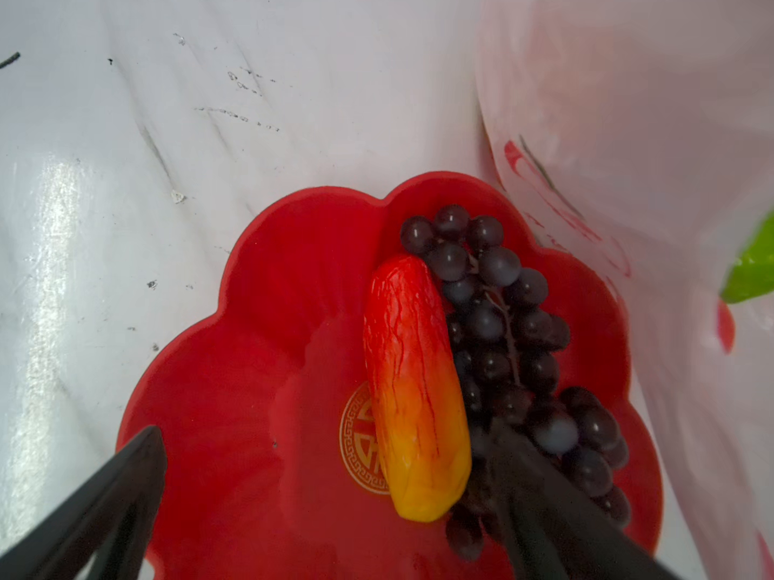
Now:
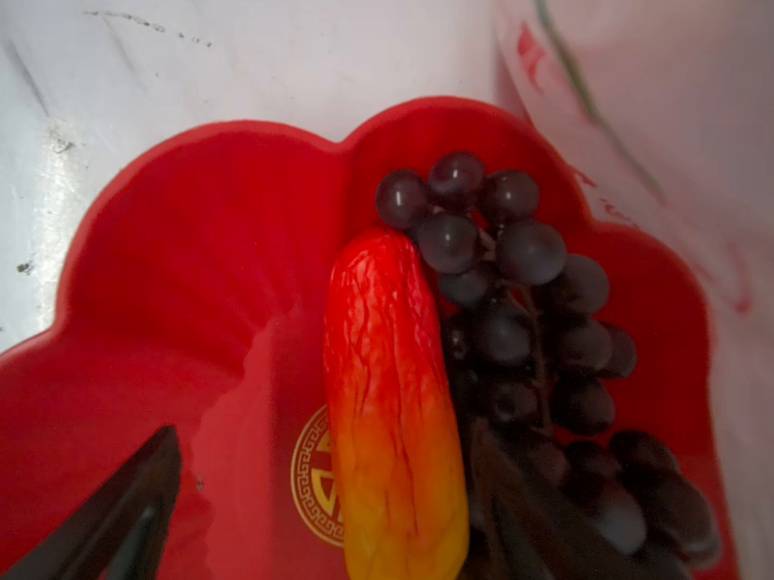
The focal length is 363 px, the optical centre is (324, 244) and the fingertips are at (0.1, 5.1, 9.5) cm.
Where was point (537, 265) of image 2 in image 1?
[504, 274]
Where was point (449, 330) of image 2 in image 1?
[450, 322]
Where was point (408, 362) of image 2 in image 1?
[427, 338]
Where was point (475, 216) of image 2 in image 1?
[464, 244]
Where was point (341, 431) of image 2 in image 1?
[384, 389]
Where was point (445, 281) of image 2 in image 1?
[447, 287]
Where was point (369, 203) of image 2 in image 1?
[396, 237]
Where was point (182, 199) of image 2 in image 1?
[285, 234]
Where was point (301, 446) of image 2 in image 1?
[346, 415]
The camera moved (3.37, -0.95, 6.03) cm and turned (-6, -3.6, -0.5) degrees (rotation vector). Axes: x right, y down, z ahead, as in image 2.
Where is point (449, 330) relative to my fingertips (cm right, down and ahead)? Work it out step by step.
In image 1: (450, 322)
Lens distortion: small
Without the rotation = (450, 322) rotated by (6, 3.6, 0.5) degrees = (473, 286)
Parallax in y = 286 - 330 = -44 px
Pixels from centre = 286 - 244 = 42 px
Depth = (focal length × move down - pixels from centre × move ahead) / parallax = (363 × (-0.95) - 42 × 6.03) / (-44) = (-344.85 - 253.26) / (-44) = -598.11 / (-44) = 13.6 cm
Right of the camera ≈ 4.7 cm
Down from the camera ≈ 3.0 cm
Offset = (right, down, depth) - fingertips = (4.7, 3.0, 13.6) - (0.1, 5.1, 9.5) = (4.6, -2.1, 4.1) cm
If I closed now, would that point be between the fingertips? no
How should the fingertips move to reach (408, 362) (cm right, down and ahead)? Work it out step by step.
In image 1: (427, 338)
Lens distortion: small
Without the rotation = (427, 338) rotated by (6, 3.6, 0.5) degrees = (449, 301)
Parallax in y = 301 - 362 = -61 px
Pixels from centre = 301 - 244 = 57 px
Depth = (focal length × move down - pixels from centre × move ahead) / parallax = (363 × (-0.95) - 57 × 6.03) / (-61) = (-344.85 - 343.71) / (-61) = -688.56 / (-61) = 11.3 cm
Right of the camera ≈ 2.6 cm
Down from the camera ≈ 3.4 cm
Offset = (right, down, depth) - fingertips = (2.6, 3.4, 11.3) - (0.1, 5.1, 9.5) = (2.5, -1.7, 1.8) cm
If I closed now, would that point be between the fingertips? no
